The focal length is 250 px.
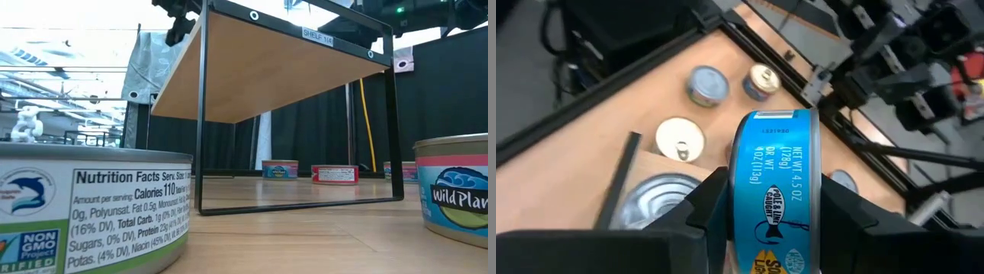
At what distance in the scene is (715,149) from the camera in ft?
1.615

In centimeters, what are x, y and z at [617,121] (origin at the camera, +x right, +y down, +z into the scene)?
(-21.2, -3.0, 41.9)

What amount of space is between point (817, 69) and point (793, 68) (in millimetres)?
90

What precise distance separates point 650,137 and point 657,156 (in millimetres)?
174

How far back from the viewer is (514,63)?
1.065 meters

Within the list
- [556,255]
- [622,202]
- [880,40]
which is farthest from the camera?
[880,40]

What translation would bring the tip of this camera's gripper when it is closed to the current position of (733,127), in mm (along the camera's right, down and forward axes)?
(-29, -44, 433)

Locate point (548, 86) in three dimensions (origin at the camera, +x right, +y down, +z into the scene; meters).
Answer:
(-0.864, -0.236, 1.091)

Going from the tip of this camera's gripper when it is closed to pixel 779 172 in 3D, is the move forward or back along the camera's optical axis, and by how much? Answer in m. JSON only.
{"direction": "back", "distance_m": 0.024}

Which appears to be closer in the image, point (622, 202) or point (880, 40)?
point (622, 202)

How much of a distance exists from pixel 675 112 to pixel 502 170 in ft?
0.858

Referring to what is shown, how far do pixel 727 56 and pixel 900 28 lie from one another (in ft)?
1.367

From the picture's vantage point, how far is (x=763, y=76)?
604 mm

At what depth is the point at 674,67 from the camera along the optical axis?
0.532m

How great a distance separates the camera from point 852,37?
34.3cm

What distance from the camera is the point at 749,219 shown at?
0.086 m

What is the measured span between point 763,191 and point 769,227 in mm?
12

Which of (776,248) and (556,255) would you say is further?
(776,248)

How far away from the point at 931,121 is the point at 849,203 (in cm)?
32.4

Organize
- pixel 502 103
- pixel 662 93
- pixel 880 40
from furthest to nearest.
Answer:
pixel 502 103
pixel 662 93
pixel 880 40

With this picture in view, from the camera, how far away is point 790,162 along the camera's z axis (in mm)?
86

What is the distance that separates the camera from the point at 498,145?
310 mm

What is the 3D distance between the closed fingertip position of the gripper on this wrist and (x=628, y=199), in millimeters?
121

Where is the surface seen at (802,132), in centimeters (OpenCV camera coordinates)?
(2.3, -0.3, 9.3)

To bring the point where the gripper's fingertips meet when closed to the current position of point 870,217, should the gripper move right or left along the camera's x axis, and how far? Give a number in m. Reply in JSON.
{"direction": "right", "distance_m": 0.023}

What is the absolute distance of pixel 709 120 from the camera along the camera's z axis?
20.36 inches
